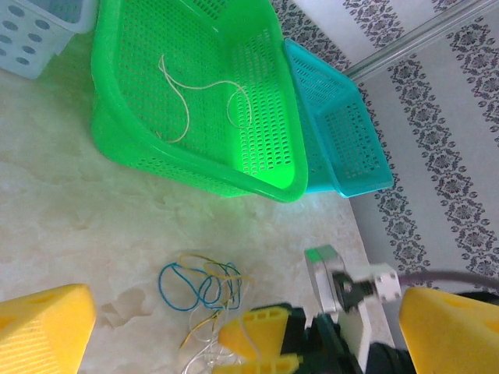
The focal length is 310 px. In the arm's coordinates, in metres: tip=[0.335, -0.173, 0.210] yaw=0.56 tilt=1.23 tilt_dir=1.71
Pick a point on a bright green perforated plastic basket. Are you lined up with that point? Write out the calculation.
Bright green perforated plastic basket: pixel (125, 117)
Spot straight below the gripper: (26, 345)
Error right in the image ≈ -0.018 m, after correcting for the viewing angle (in raw pixels, the point is right of the landing spot)
Error up in the image ≈ 0.132 m
Image right, in the arm's axes = (cos(yaw), sin(yaw)) = (cos(0.56), sin(0.56)) = (0.847, 0.531)
Image up, in the arm's axes = (-sin(yaw), cos(yaw)) = (-0.531, 0.847)
Move = error right × image right + error up × image up = -0.018 × (0.847, 0.531) + 0.132 × (-0.531, 0.847) = (-0.085, 0.102) m
Goal = tip + move = (0.335, -0.173) + (-0.085, 0.102) = (0.250, -0.071) m
Distance to move = √((-0.085)² + 0.102²) = 0.133 m
Lined up (within 0.02 m)? 0.133 ≥ 0.02, so no
